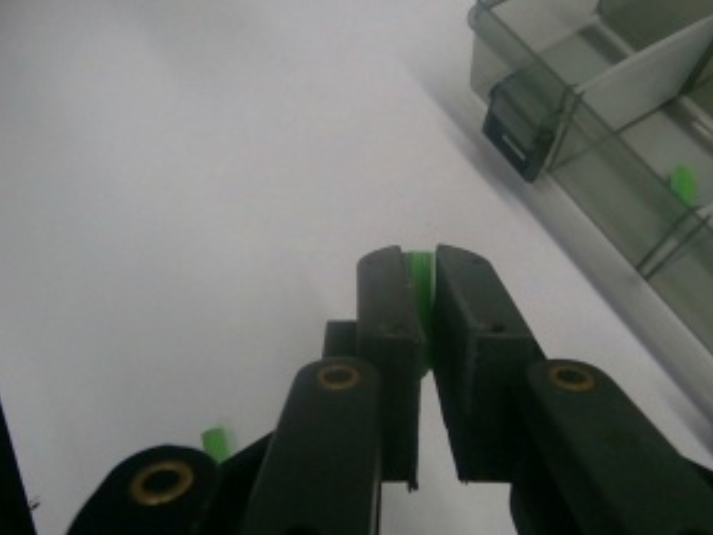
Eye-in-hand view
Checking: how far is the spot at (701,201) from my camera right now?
around 17.9 centimetres
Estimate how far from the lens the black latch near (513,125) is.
around 17.2 centimetres
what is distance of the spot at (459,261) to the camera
around 9.8 centimetres
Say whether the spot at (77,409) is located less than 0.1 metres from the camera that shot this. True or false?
false
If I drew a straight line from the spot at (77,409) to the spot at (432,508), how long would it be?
around 11.6 centimetres
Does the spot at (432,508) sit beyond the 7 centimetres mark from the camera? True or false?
true
